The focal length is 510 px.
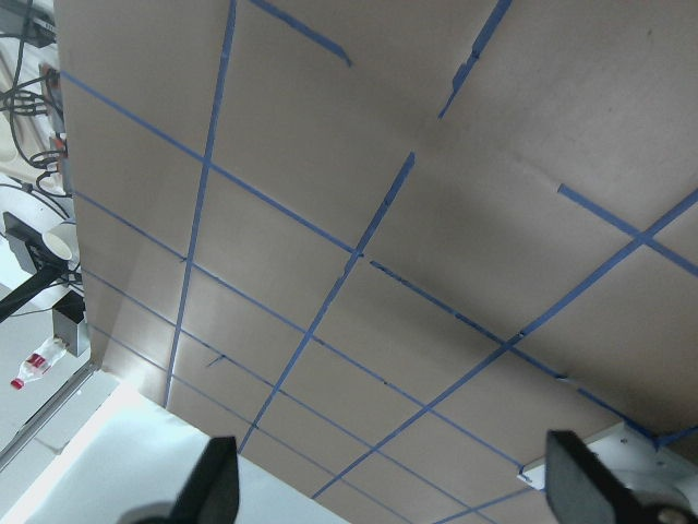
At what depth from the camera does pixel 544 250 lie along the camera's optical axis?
22.13 inches

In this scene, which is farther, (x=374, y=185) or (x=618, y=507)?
(x=374, y=185)

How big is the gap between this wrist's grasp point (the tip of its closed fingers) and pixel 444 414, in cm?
73.9

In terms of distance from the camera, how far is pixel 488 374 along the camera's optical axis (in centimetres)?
74.2

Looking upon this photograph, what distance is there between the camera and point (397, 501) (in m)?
1.172

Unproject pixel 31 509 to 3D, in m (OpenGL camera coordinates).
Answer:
(-1.284, -0.987, -2.022)

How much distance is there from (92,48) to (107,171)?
0.671 ft

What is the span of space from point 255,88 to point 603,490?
0.548 m

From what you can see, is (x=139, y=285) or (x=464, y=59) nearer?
(x=464, y=59)

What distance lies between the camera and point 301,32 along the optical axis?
0.506 metres

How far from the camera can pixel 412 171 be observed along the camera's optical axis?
0.564 metres

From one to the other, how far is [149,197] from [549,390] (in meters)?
0.653

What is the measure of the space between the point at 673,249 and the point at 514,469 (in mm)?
540

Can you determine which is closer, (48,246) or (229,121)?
(229,121)

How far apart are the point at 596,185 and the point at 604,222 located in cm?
4.4

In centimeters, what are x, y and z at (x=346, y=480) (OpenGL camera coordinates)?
(-1.0, -51.6, -120.5)

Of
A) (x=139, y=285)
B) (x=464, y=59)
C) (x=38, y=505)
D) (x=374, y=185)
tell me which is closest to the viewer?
(x=464, y=59)

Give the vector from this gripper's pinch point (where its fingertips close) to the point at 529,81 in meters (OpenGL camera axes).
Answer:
(0.148, 0.221, -0.292)

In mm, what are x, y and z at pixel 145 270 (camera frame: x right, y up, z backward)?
(-375, -12, -929)

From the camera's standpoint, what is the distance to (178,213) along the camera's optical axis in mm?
777

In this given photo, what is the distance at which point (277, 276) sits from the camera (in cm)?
78.8

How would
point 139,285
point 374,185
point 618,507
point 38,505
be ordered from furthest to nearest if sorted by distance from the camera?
point 38,505 > point 139,285 > point 374,185 > point 618,507

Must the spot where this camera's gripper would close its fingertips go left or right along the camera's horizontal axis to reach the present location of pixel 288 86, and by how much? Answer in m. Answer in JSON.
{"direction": "left", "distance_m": 0.080}

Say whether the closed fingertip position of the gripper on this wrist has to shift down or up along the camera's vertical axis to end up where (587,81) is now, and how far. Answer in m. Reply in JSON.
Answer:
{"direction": "up", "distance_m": 0.214}

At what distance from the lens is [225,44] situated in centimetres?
54.9

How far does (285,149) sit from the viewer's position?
0.614m

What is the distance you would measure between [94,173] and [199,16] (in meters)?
0.368
